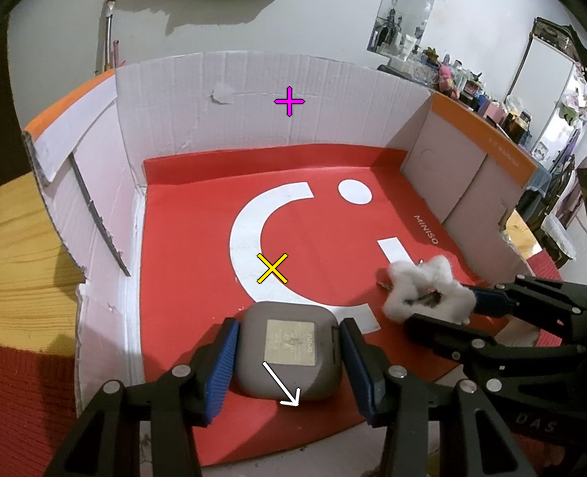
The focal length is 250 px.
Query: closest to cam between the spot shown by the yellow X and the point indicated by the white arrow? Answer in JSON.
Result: {"estimate": "point indicated by the white arrow"}
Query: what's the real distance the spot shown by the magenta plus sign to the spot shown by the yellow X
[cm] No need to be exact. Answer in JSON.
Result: {"estimate_cm": 13}
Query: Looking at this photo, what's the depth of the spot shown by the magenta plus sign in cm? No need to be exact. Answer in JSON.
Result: {"estimate_cm": 18}
